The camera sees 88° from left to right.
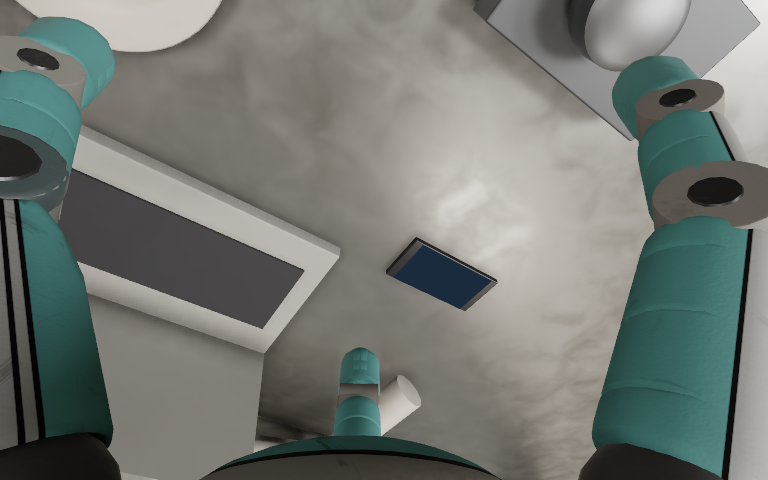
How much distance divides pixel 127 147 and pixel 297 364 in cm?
38.5

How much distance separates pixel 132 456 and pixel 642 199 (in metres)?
0.567

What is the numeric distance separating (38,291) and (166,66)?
35.4 centimetres

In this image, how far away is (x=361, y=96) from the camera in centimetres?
36.9

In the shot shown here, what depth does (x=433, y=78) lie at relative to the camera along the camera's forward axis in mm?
360

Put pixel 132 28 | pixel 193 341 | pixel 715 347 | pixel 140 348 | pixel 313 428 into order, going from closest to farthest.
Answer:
pixel 715 347
pixel 132 28
pixel 140 348
pixel 193 341
pixel 313 428

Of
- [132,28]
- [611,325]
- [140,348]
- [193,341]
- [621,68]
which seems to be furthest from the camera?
[611,325]

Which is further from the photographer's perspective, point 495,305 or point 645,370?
point 495,305

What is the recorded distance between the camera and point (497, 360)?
627 millimetres

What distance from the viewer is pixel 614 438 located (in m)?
0.062

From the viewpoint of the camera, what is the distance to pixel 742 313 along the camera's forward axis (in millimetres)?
64

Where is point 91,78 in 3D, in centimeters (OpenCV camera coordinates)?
(-8.3, -4.6, 11.5)

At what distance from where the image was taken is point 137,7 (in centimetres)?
31.1

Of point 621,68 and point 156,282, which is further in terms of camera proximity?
point 156,282

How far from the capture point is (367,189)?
430mm

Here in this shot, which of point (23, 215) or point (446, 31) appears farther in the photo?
point (446, 31)

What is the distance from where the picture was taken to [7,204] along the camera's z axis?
70mm

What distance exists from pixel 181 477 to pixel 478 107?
17.06 inches

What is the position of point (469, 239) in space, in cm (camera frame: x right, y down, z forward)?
(10.1, -0.1, 47.5)

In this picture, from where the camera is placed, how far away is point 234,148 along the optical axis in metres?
0.399

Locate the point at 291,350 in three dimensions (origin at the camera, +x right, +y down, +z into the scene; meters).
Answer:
(-0.139, 0.166, 0.603)

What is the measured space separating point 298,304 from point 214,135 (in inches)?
9.01

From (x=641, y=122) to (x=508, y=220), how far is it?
35.4 cm
